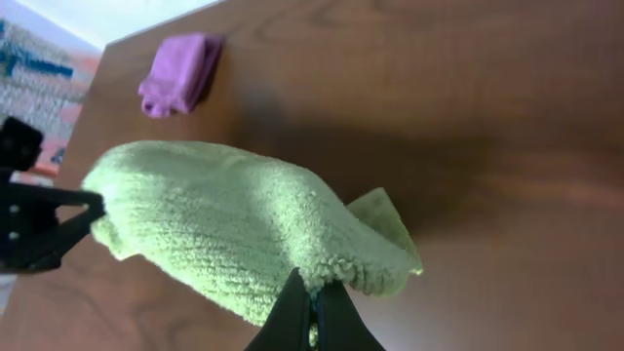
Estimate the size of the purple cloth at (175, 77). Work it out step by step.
Real size ≈ 16.2 cm
Edges: (156, 117), (198, 33)
Size in the image = sqrt((198 - 156)^2 + (117 - 33)^2) = 94 px
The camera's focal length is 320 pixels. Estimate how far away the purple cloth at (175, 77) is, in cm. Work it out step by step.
Depth = focal length * real size / size in the image = 320 * 16.2 / 94 = 55.1 cm
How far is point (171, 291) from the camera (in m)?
0.44
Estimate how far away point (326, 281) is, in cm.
8.1
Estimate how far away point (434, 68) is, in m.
0.33
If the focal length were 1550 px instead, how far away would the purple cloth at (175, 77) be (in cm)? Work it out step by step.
Depth = focal length * real size / size in the image = 1550 * 16.2 / 94 = 267.1 cm
